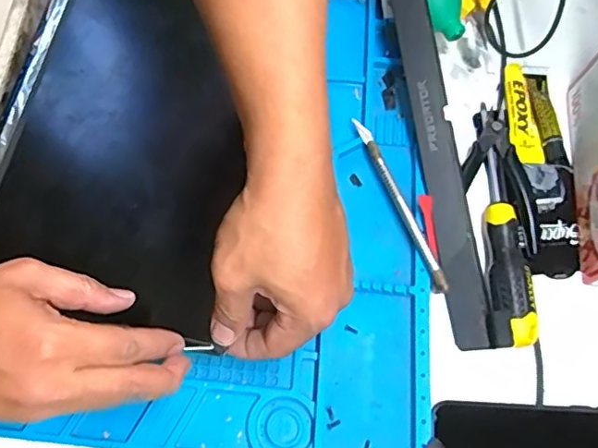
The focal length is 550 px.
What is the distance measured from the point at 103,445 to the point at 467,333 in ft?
0.867

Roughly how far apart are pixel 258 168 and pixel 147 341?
0.123 m

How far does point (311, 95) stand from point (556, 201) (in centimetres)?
24.8

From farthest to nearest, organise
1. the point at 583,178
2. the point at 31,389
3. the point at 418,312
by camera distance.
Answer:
the point at 583,178 → the point at 418,312 → the point at 31,389

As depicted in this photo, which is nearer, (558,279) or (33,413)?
(33,413)

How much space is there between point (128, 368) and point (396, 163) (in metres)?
0.263

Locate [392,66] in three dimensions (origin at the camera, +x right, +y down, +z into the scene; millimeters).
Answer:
(79, -136, 477)

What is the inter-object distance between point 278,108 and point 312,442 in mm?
222

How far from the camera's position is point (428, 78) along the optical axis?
0.433 metres

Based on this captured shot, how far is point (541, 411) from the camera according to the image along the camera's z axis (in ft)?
1.130

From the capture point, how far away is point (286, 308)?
32.3cm

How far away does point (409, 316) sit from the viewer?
15.72 inches

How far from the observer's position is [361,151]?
17.58 inches

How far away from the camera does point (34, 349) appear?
0.886 ft

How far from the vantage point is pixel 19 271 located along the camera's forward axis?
302 millimetres

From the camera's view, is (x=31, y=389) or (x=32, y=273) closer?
(x=31, y=389)

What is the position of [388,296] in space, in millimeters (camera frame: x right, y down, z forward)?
(64, 52, 404)

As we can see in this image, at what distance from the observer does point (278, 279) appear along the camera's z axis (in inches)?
12.16

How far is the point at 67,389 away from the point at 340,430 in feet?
0.606

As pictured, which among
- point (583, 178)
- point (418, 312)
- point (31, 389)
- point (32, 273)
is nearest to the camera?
point (31, 389)

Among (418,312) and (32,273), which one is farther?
(418,312)

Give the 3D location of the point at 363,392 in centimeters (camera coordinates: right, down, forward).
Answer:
(4.4, 11.7, 38.6)

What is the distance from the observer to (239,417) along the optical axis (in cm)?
37.2
